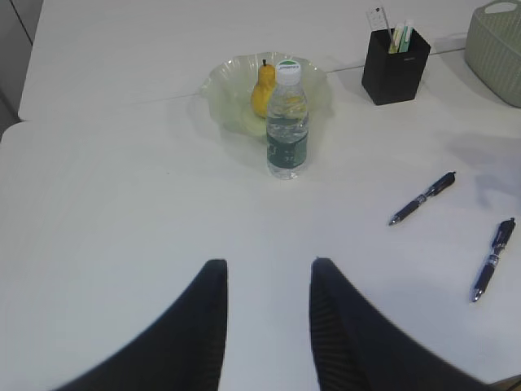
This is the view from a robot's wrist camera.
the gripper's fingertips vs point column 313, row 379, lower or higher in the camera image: higher
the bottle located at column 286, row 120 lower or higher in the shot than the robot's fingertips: higher
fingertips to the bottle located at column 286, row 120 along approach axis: 41.7 cm
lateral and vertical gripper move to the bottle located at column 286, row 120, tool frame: 2.9 cm right / 4.0 cm down
